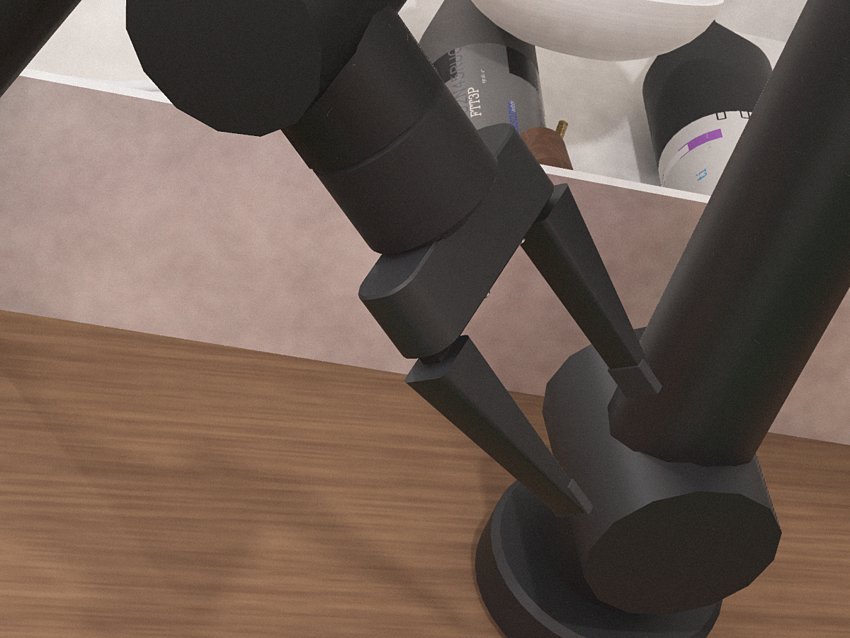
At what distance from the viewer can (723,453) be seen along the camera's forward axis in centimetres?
119.6

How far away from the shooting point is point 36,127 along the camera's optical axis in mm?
1252

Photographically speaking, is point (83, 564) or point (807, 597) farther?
point (807, 597)

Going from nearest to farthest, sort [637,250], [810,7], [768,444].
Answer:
[810,7], [637,250], [768,444]

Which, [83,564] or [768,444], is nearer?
[83,564]

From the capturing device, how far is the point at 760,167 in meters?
1.088

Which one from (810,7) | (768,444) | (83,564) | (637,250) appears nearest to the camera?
(810,7)

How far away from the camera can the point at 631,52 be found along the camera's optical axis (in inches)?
56.82

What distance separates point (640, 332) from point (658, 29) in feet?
0.800

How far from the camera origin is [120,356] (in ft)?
4.427

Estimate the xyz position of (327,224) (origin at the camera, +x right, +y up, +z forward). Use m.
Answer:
(-0.053, 0.052, 1.317)

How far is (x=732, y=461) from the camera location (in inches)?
47.42

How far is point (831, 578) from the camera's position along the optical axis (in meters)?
1.399

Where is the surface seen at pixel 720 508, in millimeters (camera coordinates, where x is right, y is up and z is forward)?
(147, -94, 1201)

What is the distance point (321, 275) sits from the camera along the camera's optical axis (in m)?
1.345

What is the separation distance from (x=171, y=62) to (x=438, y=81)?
4.33 inches

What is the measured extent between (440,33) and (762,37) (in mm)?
339

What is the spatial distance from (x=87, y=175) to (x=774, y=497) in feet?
1.489

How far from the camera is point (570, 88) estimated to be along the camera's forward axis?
1643 mm

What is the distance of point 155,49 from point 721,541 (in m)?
0.436

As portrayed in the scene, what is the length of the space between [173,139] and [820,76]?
375mm

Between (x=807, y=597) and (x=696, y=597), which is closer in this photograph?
(x=696, y=597)

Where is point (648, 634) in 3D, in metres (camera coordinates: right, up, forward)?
(0.118, -0.167, 1.278)
